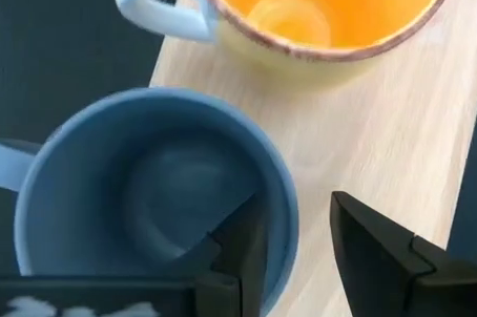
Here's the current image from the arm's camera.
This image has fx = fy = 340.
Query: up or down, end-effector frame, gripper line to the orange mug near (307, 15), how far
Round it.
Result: In gripper coordinates, the vertical delta from the gripper's pointing axis to the orange mug near (307, 15) is 2 in up.
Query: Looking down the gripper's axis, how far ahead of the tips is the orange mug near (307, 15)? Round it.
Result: Ignoring sideways offset, the orange mug near (307, 15) is ahead of the fingertips along the approach axis by 4 in.
